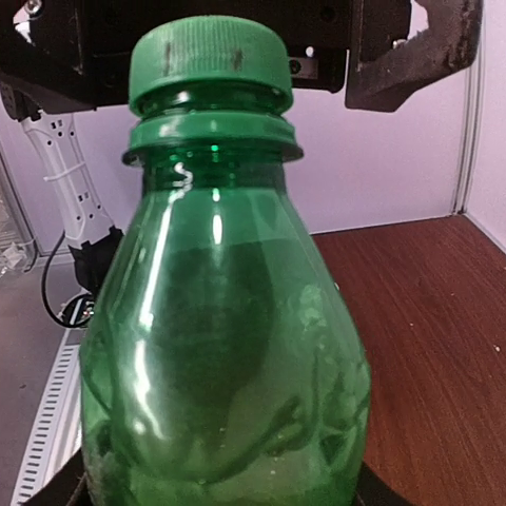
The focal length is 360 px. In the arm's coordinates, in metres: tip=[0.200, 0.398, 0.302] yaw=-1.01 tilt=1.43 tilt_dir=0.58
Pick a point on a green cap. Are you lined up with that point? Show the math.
Green cap: at (201, 47)
Spot straight below the gripper: (214, 442)
Gap right in the image ≈ 0.010 m, ignoring height (the point only appears left of the landing spot because of the viewpoint)
Gap up in the image ≈ 0.016 m
Image right, in the arm's axes = (cos(yaw), sin(yaw)) = (cos(-1.01), sin(-1.01)) = (0.532, -0.847)
Image up, in the arm's axes = (-sin(yaw), cos(yaw)) = (0.847, 0.532)
Move = gap right × image right + gap up × image up = 0.010 × (0.532, -0.847) + 0.016 × (0.847, 0.532) = (0.019, 0.000) m
Target = tip + move = (0.200, 0.398) + (0.019, 0.000) = (0.219, 0.398) m
Distance to move = √(0.019² + 0.000²) = 0.019 m
Lined up (within 0.02 m)? 0.019 < 0.02, so yes
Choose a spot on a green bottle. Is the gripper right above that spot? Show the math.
Green bottle: at (226, 371)
Spot straight below the gripper: (214, 442)
Gap right in the image ≈ 0.009 m
Gap up in the image ≈ -0.016 m, ignoring height (the point only appears above the landing spot because of the viewpoint)
Image right, in the arm's axes = (cos(yaw), sin(yaw)) = (cos(-1.01), sin(-1.01)) = (0.532, -0.847)
Image up, in the arm's axes = (-sin(yaw), cos(yaw)) = (0.847, 0.532)
Move = gap right × image right + gap up × image up = 0.009 × (0.532, -0.847) + (-0.016) × (0.847, 0.532) = (-0.009, -0.016) m
Target = tip + move = (0.200, 0.398) + (-0.009, -0.016) = (0.191, 0.382) m
Distance to move = √((-0.009)² + (-0.016)²) = 0.018 m
Lined up (within 0.02 m)? 0.018 < 0.02, so yes
